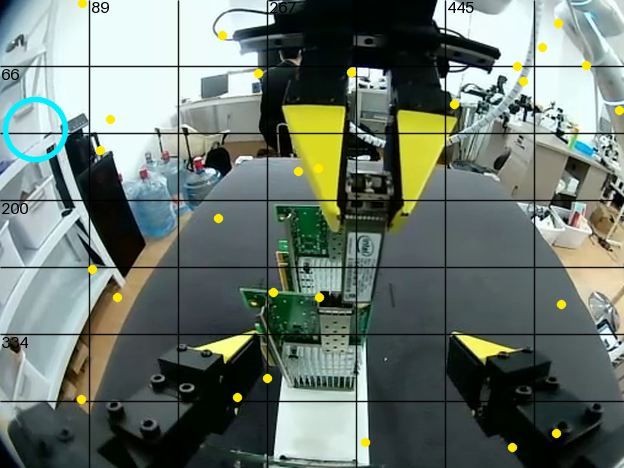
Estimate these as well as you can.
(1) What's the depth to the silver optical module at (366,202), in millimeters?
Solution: 94 millimetres.
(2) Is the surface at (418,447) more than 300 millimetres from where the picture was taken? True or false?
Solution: False.
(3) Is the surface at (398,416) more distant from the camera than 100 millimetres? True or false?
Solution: True.
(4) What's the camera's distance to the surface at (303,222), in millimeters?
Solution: 189 millimetres.
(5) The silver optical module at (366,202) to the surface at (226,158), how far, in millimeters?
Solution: 2164 millimetres.
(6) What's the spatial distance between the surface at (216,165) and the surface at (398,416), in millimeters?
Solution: 2124 millimetres.
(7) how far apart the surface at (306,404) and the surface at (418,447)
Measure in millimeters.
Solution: 109 millimetres.
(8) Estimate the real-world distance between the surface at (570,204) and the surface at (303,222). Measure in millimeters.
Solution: 2517 millimetres.
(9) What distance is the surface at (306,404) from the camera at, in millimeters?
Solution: 195 millimetres.
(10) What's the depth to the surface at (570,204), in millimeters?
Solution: 1375 millimetres.
